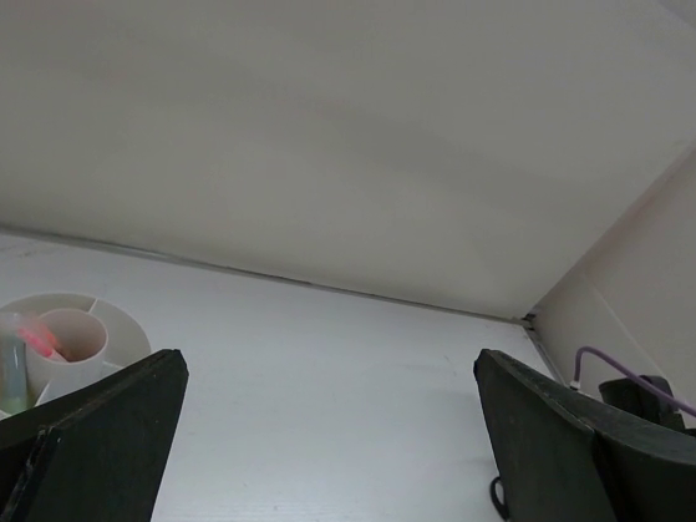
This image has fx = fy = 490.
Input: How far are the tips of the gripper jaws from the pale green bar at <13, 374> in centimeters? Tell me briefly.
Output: Estimated at 37.0 cm.
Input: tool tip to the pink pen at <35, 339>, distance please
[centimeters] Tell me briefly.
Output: It's 34.3 cm.
